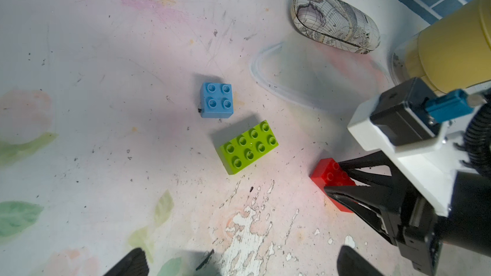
Gripper aimed at the lego at pixel (x=216, y=100), within 15 millimetres? (yes/no)
No

How far is the lego at pixel (x=216, y=100) in front of your fingers, counting only the gripper's forward direction?
145 millimetres ahead.

